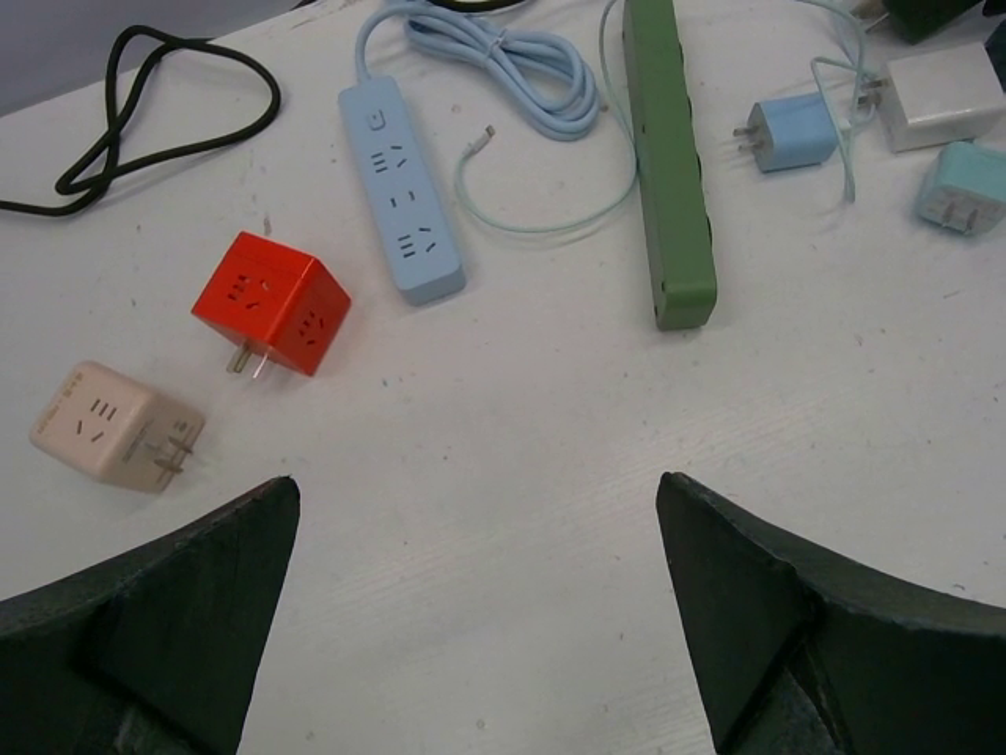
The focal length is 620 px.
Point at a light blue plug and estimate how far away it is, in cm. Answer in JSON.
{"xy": [962, 197], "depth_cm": 35.0}
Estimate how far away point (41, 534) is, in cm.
37.9
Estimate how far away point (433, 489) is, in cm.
36.0
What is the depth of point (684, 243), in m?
0.343
